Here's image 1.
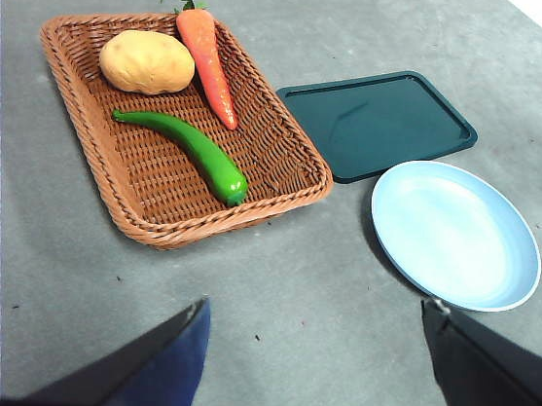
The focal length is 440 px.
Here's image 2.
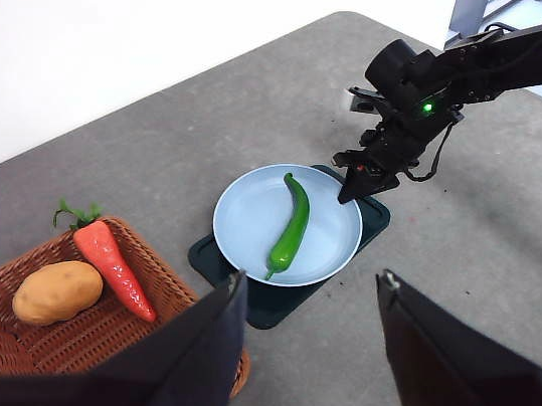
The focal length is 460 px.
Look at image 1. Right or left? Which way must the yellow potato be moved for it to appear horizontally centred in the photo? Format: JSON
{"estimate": "right"}
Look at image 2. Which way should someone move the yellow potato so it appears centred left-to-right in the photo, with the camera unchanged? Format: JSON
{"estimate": "right"}
